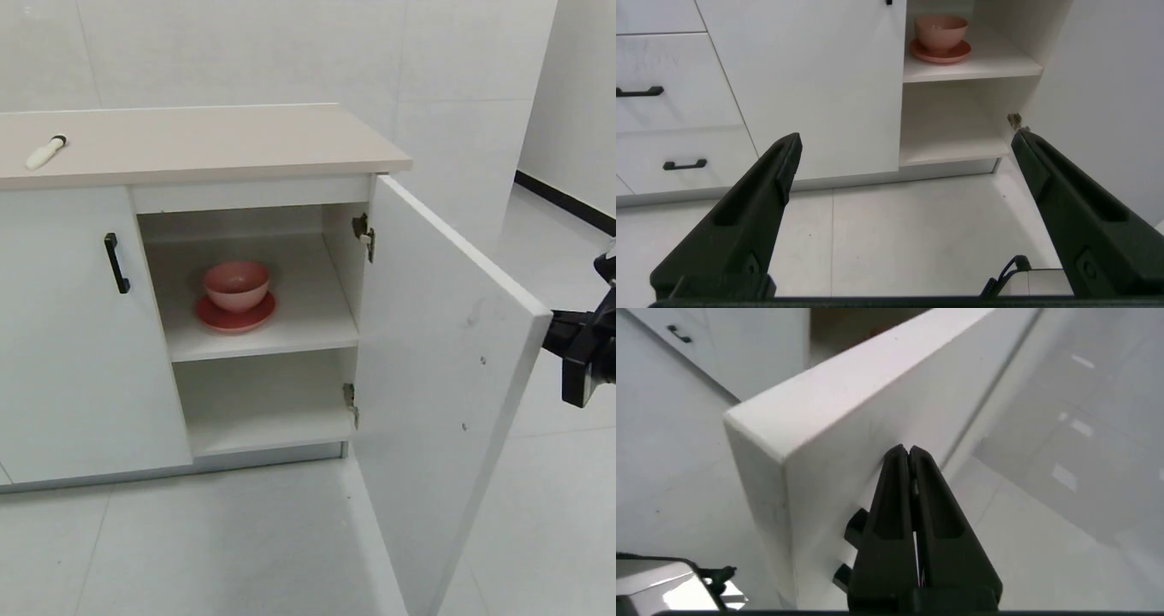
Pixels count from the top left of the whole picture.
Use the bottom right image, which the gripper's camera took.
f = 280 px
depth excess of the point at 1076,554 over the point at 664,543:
26.3 centimetres
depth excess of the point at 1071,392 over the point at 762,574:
14.7 centimetres
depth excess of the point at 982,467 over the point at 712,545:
40.7 centimetres
